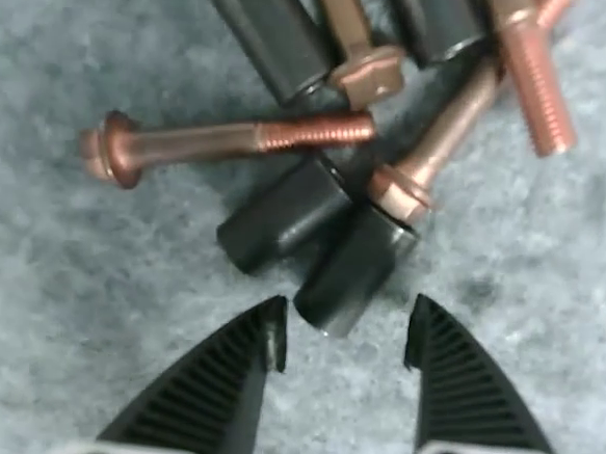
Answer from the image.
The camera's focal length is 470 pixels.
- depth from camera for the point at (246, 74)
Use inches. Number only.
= 4.9
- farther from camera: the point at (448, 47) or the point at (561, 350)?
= point at (561, 350)
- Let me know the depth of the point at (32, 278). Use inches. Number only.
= 5.7
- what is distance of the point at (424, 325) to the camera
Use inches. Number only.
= 4.3
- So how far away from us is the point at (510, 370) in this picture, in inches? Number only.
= 5.0
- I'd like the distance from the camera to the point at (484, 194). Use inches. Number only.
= 4.7
